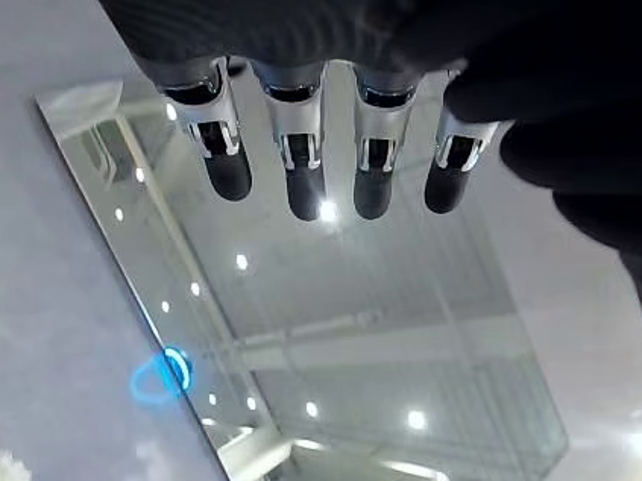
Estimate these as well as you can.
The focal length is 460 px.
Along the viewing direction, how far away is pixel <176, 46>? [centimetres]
about 9.4 centimetres
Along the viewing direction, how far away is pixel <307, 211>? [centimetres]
about 19.6 centimetres
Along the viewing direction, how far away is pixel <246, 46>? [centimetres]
about 8.6 centimetres
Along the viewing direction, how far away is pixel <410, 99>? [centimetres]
about 15.3 centimetres
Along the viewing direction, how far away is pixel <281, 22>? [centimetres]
about 7.0 centimetres
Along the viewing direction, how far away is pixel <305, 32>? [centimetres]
about 7.3 centimetres
